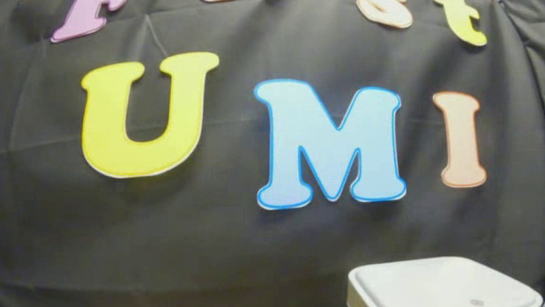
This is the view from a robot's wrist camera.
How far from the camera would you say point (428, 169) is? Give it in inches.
26.3 in

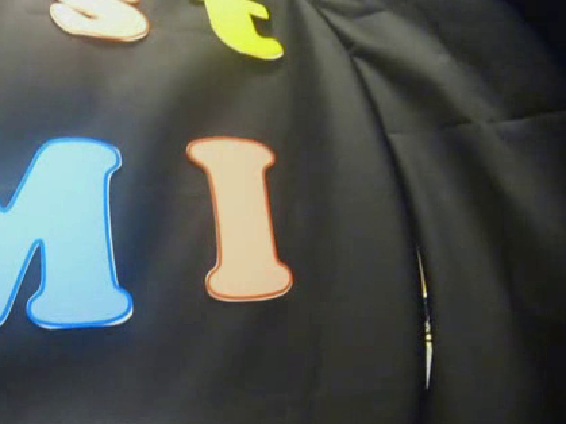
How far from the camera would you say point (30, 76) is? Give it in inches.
20.3 in

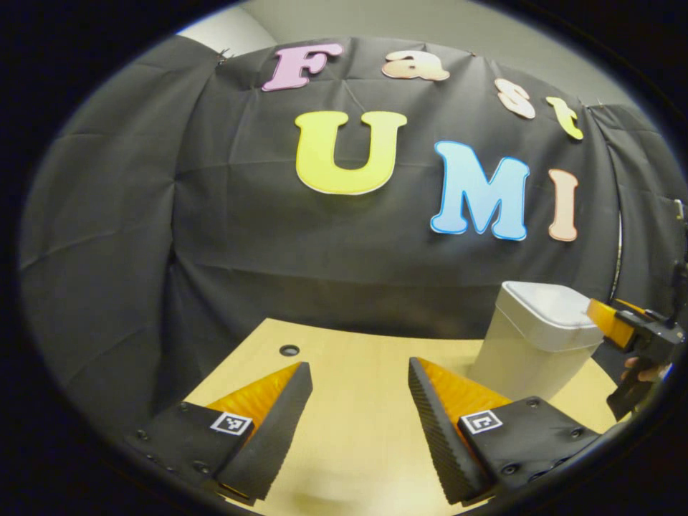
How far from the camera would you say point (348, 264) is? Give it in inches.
25.5 in

